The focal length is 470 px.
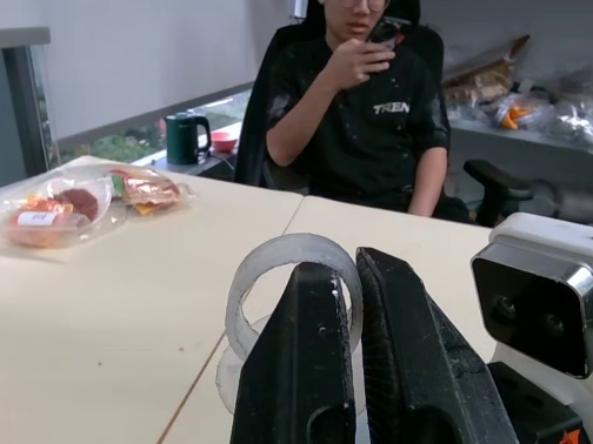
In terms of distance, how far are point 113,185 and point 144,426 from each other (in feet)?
1.25

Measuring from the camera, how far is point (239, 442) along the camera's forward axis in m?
0.06

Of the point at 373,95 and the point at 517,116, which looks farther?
the point at 517,116

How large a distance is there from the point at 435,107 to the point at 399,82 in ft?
0.37

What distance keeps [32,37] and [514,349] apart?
0.95 m

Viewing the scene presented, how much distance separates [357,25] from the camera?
1040mm

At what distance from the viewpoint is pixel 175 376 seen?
0.37 m

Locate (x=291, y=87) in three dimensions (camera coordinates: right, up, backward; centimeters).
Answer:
(-1.2, 32.6, -112.6)

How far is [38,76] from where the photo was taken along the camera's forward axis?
89.4 cm

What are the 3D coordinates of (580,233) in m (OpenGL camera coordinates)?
(0.094, -0.004, -0.152)

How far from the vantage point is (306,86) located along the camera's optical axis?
110.5 cm

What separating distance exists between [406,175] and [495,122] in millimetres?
521

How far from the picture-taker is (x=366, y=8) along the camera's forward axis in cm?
101.2

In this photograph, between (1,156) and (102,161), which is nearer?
(102,161)

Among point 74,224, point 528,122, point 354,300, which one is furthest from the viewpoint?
point 528,122

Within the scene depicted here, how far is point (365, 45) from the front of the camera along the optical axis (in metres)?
0.92

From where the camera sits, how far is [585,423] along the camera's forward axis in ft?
0.54
